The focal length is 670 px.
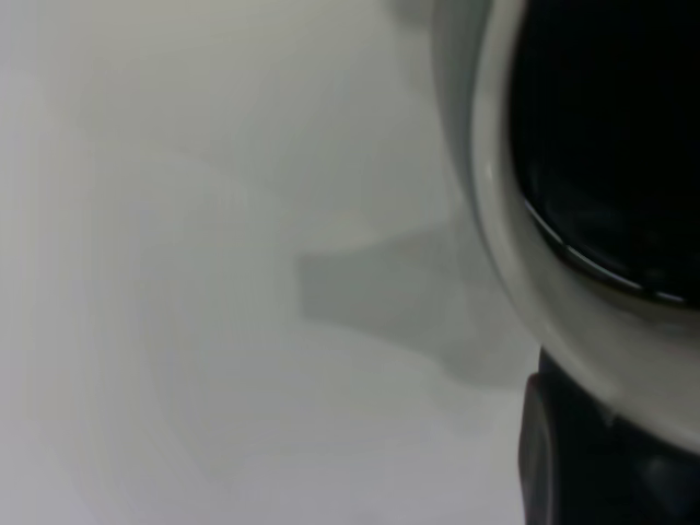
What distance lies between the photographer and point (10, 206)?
217 millimetres

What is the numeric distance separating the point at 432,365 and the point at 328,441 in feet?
0.164

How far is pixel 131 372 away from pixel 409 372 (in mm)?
100

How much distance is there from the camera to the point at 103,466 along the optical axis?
0.262 metres

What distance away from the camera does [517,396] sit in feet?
0.688

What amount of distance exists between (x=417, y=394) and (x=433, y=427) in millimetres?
14

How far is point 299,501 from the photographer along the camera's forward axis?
0.249m

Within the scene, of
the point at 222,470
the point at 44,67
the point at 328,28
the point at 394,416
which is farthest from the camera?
the point at 222,470

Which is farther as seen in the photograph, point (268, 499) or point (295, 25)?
point (268, 499)

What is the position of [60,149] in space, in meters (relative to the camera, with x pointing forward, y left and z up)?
(0.205, 0.090, 0.037)

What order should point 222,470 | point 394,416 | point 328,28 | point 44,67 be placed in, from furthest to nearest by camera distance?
point 222,470
point 394,416
point 44,67
point 328,28

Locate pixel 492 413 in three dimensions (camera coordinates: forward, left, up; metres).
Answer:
(0.215, -0.043, -0.046)

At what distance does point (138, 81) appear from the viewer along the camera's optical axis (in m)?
0.189

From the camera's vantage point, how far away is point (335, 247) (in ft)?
0.655

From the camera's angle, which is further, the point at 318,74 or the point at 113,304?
the point at 113,304

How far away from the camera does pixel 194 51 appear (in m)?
0.182

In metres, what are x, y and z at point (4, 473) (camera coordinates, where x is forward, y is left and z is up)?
(0.275, 0.143, -0.083)

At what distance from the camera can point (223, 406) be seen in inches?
9.32

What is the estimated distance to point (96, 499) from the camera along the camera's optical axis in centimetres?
27.1

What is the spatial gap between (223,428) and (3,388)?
0.085 m

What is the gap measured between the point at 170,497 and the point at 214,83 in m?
0.163

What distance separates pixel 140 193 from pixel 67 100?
33 millimetres

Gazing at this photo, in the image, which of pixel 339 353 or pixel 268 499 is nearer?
pixel 339 353
